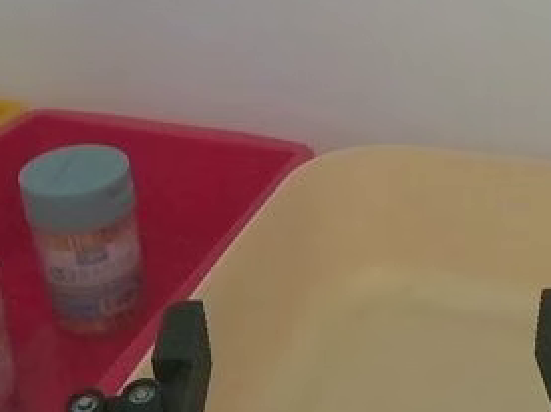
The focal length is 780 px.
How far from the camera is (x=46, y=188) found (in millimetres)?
350

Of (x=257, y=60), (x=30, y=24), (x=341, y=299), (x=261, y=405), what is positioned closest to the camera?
(x=261, y=405)

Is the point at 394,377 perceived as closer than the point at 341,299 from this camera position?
Yes

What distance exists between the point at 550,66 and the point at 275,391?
0.205 m

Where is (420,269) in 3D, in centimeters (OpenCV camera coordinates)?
(7.7, 3.4, 41.2)

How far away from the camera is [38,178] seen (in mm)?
358

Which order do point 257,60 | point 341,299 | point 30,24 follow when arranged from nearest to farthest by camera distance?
point 341,299 → point 257,60 → point 30,24

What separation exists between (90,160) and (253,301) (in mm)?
104

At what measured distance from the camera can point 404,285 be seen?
41.1 cm

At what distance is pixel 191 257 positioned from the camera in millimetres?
437

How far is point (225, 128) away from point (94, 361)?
0.167m

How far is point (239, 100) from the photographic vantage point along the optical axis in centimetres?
46.5

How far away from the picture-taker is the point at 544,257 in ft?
1.261

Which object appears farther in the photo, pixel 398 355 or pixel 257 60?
pixel 257 60

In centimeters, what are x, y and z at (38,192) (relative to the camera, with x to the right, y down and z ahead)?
(-10.1, -0.6, 34.7)

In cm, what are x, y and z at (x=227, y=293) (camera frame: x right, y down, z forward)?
(-1.8, 3.4, 30.9)

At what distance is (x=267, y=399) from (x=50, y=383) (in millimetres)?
98

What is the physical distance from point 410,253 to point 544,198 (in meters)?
0.077

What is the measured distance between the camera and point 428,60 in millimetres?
405

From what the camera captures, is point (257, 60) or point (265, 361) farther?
point (257, 60)

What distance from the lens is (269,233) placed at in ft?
1.132

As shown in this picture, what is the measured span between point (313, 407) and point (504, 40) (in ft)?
0.656

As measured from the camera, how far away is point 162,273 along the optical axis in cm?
42.5
